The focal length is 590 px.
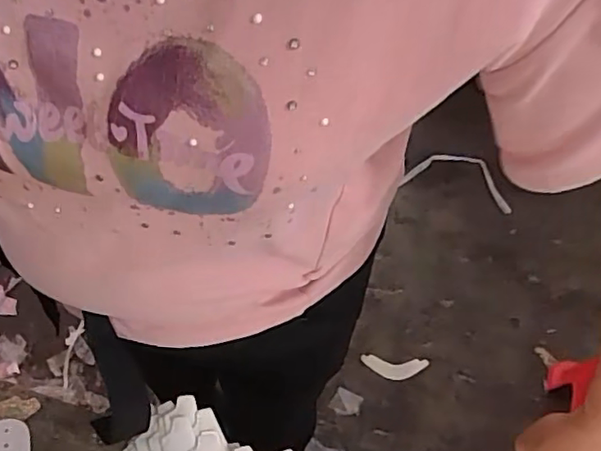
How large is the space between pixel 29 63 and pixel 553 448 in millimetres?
355

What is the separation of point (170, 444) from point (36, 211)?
0.878ft

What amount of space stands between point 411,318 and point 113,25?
1201 millimetres

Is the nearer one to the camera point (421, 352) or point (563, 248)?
point (421, 352)

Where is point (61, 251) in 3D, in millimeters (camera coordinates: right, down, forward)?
(-128, 14, 298)

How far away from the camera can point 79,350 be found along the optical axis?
121.6 centimetres

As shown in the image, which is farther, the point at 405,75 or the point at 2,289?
the point at 2,289

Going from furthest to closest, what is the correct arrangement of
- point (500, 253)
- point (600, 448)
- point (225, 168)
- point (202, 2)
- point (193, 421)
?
1. point (500, 253)
2. point (193, 421)
3. point (600, 448)
4. point (225, 168)
5. point (202, 2)

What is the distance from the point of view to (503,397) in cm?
126.9

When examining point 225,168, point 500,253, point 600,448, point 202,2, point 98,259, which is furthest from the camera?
point 500,253

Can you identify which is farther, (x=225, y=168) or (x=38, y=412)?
(x=38, y=412)

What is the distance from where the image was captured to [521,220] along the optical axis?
1.53m

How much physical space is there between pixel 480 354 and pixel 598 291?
334 mm

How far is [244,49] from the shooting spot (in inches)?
7.75

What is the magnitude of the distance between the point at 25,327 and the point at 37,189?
3.684 ft

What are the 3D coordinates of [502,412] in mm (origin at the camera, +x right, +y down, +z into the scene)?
(404, 389, 1250)

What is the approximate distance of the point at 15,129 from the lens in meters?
0.23

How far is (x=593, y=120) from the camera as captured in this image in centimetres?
25.9

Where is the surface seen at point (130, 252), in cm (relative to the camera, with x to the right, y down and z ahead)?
(-8.5, 1.4, 28.3)

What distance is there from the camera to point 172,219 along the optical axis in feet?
0.86

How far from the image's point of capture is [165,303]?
13.10 inches

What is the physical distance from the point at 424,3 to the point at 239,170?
0.08 metres

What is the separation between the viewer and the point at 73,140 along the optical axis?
228 millimetres
